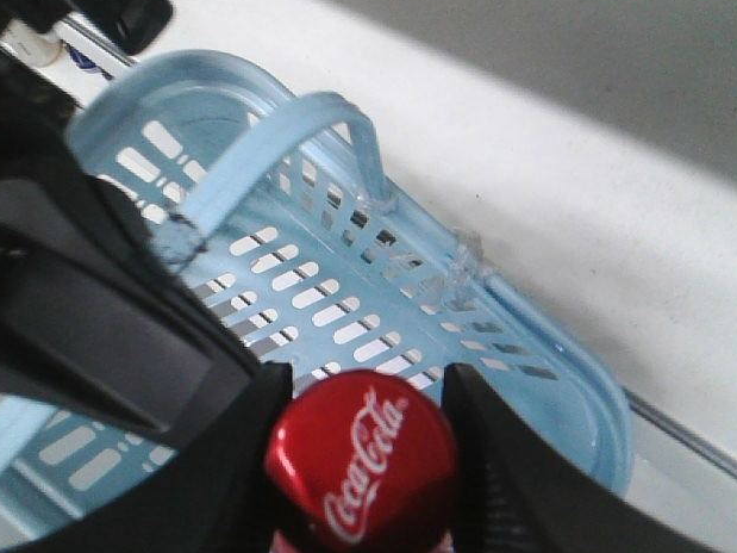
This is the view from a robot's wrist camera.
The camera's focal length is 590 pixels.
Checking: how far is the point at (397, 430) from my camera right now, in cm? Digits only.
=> 8.8
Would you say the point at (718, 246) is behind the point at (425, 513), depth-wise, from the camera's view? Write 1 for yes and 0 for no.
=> 1
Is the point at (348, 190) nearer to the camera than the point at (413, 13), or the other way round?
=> point at (348, 190)
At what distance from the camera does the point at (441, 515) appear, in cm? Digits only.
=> 6.8
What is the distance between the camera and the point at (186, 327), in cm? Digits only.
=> 13.1
